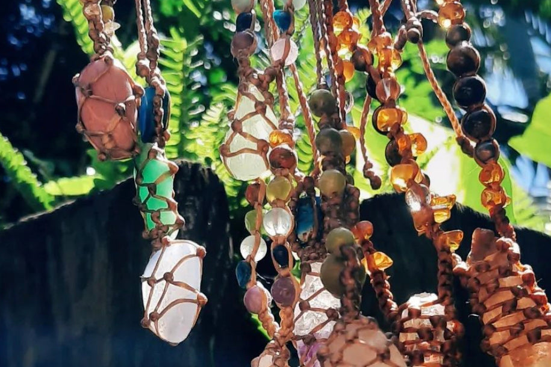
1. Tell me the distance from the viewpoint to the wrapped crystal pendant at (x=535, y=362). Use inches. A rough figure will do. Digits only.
13
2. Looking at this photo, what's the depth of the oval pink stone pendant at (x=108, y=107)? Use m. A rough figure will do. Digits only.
0.37
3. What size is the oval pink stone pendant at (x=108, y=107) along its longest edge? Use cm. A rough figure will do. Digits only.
3
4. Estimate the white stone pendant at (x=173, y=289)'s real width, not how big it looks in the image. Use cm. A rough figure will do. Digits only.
2
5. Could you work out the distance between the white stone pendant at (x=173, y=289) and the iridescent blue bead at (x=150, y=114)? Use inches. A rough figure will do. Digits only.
2
